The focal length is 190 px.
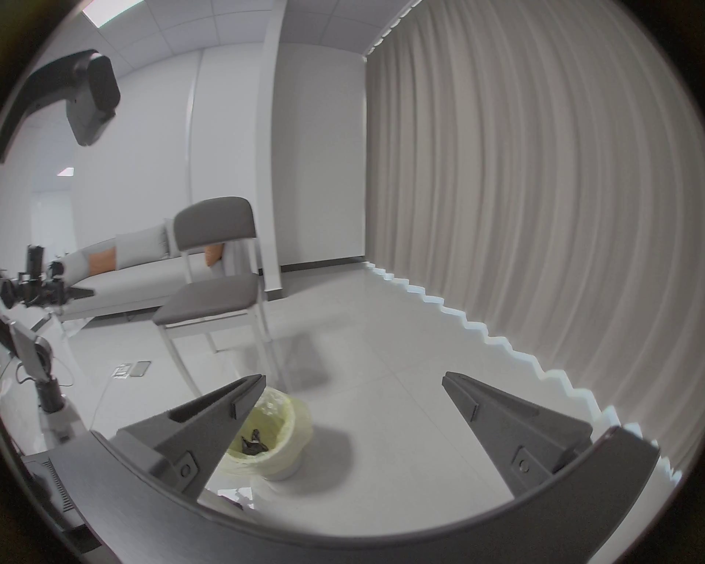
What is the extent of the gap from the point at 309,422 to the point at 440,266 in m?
1.32

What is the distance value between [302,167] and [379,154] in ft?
2.89

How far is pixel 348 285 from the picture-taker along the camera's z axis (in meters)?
1.84

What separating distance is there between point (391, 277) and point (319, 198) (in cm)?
123.5

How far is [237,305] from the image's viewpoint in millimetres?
538

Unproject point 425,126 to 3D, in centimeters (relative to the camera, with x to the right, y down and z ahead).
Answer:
(59.1, -124.8, 120.4)

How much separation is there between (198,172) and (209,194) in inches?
11.74

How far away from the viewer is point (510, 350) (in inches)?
32.87

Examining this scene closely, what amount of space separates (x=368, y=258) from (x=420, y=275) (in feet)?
3.29

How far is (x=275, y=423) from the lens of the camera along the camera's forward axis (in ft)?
1.52

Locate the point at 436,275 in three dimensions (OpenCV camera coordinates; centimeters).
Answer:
(66.0, -5.7, 141.1)

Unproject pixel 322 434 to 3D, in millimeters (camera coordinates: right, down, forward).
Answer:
(-102, 532, 554)

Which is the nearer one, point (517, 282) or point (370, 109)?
point (517, 282)

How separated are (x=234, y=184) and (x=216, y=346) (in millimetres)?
1683

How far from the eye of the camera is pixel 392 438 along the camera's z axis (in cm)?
53.2

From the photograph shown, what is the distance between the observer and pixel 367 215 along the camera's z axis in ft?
7.67

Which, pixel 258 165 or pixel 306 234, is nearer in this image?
pixel 258 165

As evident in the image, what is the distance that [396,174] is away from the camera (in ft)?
5.46

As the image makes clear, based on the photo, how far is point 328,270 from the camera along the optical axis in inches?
90.62

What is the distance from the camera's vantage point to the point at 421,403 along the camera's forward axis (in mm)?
653

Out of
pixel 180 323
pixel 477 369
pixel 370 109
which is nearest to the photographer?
pixel 180 323

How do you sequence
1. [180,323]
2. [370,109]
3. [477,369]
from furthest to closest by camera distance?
[370,109] > [477,369] > [180,323]
